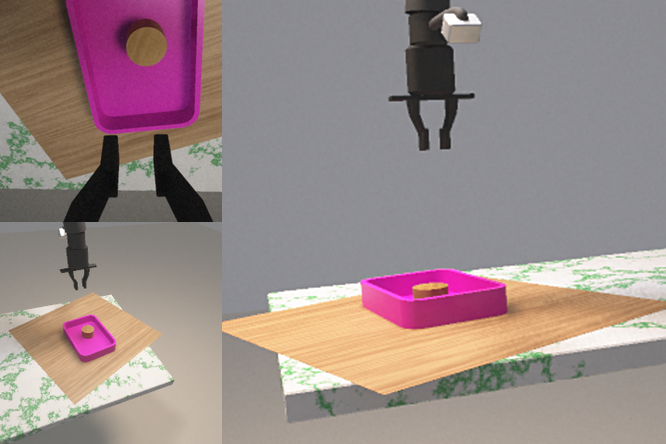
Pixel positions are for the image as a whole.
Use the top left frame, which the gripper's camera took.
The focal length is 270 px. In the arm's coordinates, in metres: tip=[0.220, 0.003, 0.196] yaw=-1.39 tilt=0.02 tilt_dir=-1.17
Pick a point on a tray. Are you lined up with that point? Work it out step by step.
Tray: pixel (108, 62)
Where the gripper would land: (131, 41)
Error right in the picture ≈ -0.032 m
Error up in the picture ≈ -0.040 m
Picture right, in the arm's axes = (cos(yaw), sin(yaw)) = (cos(-1.39), sin(-1.39)) = (0.180, -0.984)
Picture up, in the arm's axes = (-sin(yaw), cos(yaw)) = (0.984, 0.180)
Move = error right × picture right + error up × picture up = -0.032 × (0.180, -0.984) + (-0.040) × (0.984, 0.180) = (-0.045, 0.024) m
Goal = tip + move = (0.220, 0.003) + (-0.045, 0.024) = (0.175, 0.027) m
Distance to move = √((-0.045)² + 0.024²) = 0.051 m
Lined up (within 0.02 m)? 0.051 ≥ 0.02, so no
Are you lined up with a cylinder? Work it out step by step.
Cylinder: pixel (146, 42)
Where the gripper would land: (131, 41)
Error right in the picture ≈ 0.016 m
Error up in the picture ≈ -0.003 m
Picture right, in the arm's axes = (cos(yaw), sin(yaw)) = (cos(-1.39), sin(-1.39)) = (0.180, -0.984)
Picture up, in the arm's axes = (-sin(yaw), cos(yaw)) = (0.984, 0.180)
Move = error right × picture right + error up × picture up = 0.016 × (0.180, -0.984) + (-0.003) × (0.984, 0.180) = (0.000, -0.016) m
Goal = tip + move = (0.220, 0.003) + (0.000, -0.016) = (0.220, -0.013) m
Distance to move = √(0.000² + (-0.016)²) = 0.016 m
Lined up (within 0.02 m)? 0.016 < 0.02, so yes
